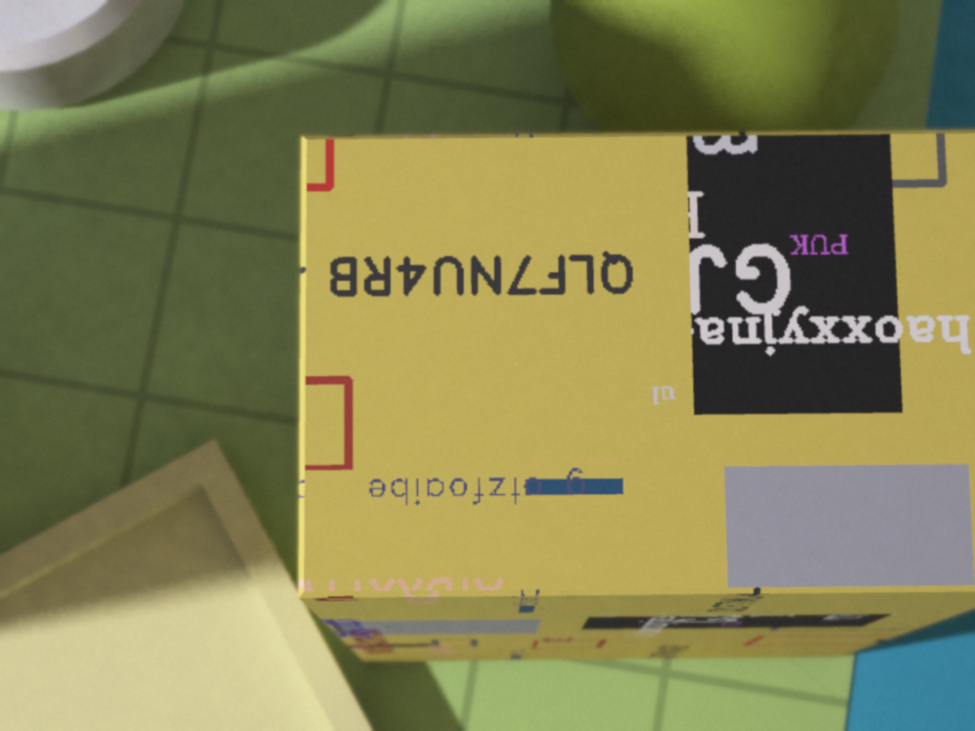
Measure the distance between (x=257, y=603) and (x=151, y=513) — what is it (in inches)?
1.15

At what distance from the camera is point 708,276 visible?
30.7cm

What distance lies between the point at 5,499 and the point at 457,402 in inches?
7.50

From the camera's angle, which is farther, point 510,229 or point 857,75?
point 857,75

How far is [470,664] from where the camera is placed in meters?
0.46

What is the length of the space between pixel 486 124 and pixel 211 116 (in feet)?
0.20

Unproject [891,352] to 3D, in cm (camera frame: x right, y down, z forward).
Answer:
(5.6, -0.2, 30.5)

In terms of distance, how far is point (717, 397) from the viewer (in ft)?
1.00

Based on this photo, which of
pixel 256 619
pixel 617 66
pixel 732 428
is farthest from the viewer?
pixel 256 619

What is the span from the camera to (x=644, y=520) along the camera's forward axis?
0.30 m

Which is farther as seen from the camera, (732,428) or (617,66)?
(617,66)

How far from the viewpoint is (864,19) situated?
428 mm

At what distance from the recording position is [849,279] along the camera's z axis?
307 millimetres

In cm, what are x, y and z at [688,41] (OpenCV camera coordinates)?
(3.8, -6.2, 42.1)

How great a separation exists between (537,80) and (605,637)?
146mm

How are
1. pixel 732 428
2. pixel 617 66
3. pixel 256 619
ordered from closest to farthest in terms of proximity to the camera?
pixel 732 428
pixel 617 66
pixel 256 619

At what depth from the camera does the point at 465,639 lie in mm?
390

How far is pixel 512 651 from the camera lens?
0.43 m

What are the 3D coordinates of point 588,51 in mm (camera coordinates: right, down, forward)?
(20, -62, 434)

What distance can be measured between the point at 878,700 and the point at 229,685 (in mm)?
135

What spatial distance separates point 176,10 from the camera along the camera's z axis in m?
0.48

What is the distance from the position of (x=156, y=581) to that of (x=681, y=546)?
0.19 metres

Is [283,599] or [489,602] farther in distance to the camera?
[283,599]
